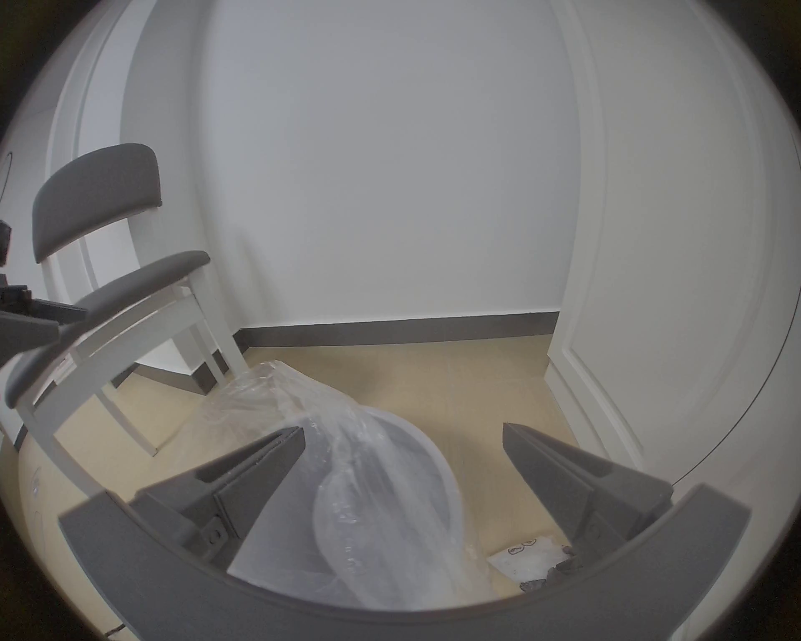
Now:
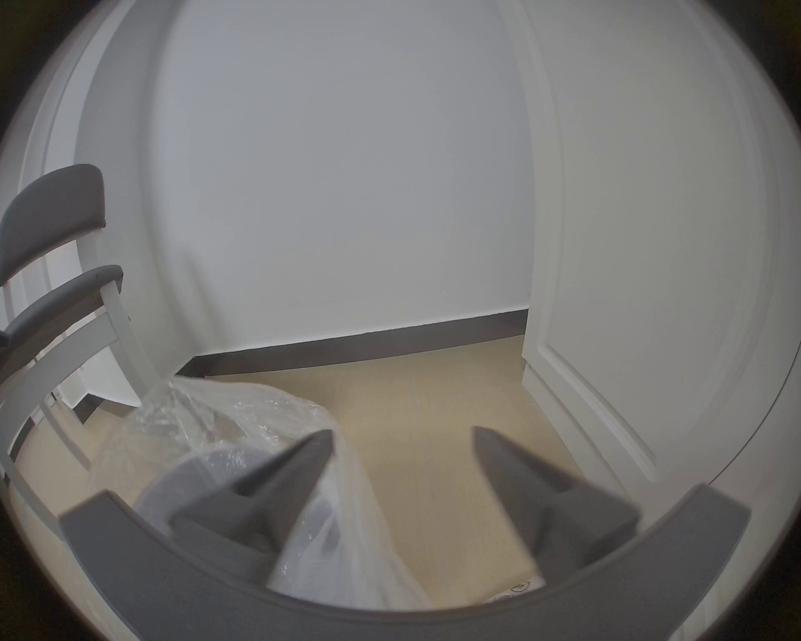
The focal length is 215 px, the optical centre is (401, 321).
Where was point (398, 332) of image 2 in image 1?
[438, 321]
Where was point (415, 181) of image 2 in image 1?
[469, 186]
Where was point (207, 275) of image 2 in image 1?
[261, 255]
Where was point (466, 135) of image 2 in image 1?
[518, 146]
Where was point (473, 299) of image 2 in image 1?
[508, 297]
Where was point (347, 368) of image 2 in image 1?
[388, 349]
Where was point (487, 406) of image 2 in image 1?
[512, 394]
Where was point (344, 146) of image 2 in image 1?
[405, 147]
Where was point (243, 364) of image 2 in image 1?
[290, 338]
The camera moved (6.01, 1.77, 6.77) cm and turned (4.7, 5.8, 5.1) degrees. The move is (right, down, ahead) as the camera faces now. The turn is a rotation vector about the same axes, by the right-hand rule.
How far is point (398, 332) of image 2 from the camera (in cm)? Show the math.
Match in image 1: (438, 321)
Lens distortion: small
With the camera's turn undone = (438, 321) rotated by (-4.7, -5.8, -5.1) degrees = (417, 336)
Disparity in x = 417 - 398 = 19 px
Pixels from centre = 417 - 401 = 16 px
Depth = (focal length * move right - pixels from centre * move ahead) / disparity = (215 * 6.01 - 16 * 6.77) / 19 = (1292.15 - 108.32) / 19 = 1183.83 / 19 = 62.3 cm
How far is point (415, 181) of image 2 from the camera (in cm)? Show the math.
Match in image 1: (469, 186)
Lens distortion: too large to triangulate
Depth by eye ≈ 46.0 cm
